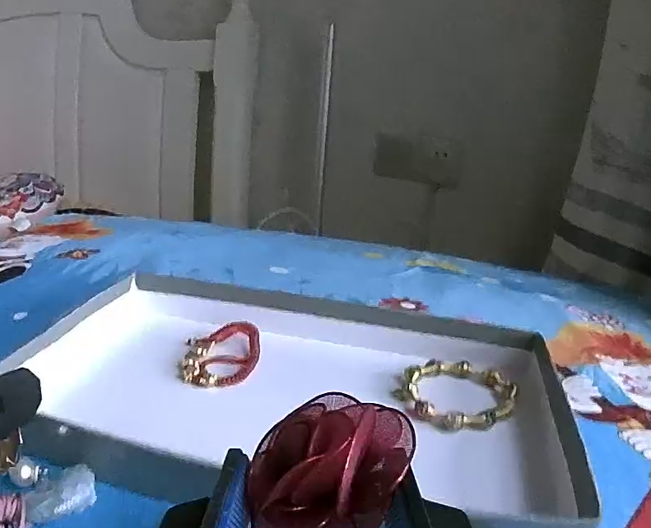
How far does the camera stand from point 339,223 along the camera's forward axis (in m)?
1.064

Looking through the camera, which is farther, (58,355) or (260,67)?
(260,67)

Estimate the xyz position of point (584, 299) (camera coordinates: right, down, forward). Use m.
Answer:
(0.277, 0.030, 0.494)

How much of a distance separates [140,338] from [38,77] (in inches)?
43.42

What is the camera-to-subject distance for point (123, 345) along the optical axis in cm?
31.8

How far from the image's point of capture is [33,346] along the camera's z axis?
0.831 feet

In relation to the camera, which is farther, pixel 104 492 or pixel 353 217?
pixel 353 217

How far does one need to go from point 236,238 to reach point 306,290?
0.481ft

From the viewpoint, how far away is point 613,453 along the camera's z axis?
0.808 feet

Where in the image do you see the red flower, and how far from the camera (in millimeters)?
[334,478], 93 millimeters

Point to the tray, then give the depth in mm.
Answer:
(564, 457), 216 mm

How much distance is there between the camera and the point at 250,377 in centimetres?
29.4

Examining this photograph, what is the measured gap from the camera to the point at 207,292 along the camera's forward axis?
353mm

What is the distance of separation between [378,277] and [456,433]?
0.802ft

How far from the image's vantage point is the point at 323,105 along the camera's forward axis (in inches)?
37.21

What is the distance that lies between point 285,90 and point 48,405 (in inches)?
34.72

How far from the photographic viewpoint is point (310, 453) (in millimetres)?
99

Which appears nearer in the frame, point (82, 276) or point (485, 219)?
point (82, 276)

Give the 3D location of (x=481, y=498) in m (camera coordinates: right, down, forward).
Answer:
(0.073, 0.106, 0.209)
